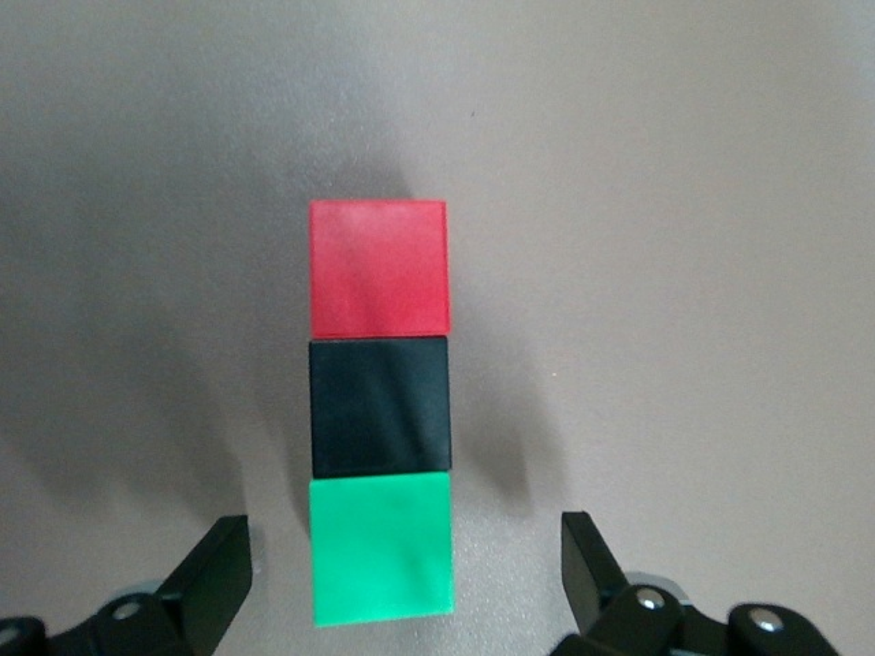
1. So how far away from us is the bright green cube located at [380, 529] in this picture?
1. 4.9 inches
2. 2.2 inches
1
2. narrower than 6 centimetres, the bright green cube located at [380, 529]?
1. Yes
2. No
1
